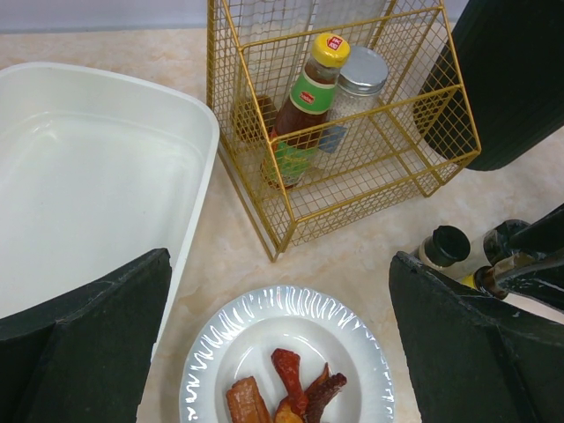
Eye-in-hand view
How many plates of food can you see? Just one
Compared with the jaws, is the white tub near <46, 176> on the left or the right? It's left for the white tub near <46, 176>.
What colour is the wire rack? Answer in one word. Gold
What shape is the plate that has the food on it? The plate is round.
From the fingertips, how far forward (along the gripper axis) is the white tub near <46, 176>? Approx. 9.9 inches.
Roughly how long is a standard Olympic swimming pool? 50 metres
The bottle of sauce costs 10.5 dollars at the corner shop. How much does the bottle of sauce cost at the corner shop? The bottle of sauce costs 10.5 dollars.
